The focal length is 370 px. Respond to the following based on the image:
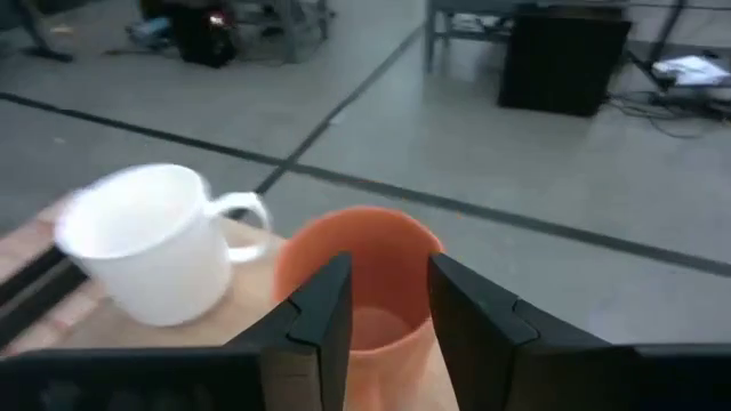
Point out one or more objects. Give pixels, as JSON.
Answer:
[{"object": "orange mug", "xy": [364, 284]}]

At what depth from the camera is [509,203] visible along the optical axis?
1.682 m

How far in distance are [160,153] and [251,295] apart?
7.557ft

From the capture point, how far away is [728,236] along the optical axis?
57.68 inches

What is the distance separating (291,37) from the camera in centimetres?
298.5

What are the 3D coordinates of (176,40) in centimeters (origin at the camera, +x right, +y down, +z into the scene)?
(-158.5, -139.7, 310.7)

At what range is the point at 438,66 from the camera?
2.818m

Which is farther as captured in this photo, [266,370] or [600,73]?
[600,73]

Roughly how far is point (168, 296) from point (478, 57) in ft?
10.168

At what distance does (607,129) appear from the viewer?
81.79 inches

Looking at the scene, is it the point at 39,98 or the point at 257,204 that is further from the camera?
the point at 39,98

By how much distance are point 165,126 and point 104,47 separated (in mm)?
1930

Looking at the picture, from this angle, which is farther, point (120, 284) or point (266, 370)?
point (120, 284)

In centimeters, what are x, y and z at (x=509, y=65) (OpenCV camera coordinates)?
(84.8, -81.1, 213.4)

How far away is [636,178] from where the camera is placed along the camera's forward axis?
175.5 cm

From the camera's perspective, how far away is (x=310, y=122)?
236.5 centimetres

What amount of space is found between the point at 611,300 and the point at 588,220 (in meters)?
0.403

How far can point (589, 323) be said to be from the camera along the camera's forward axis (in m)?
1.231
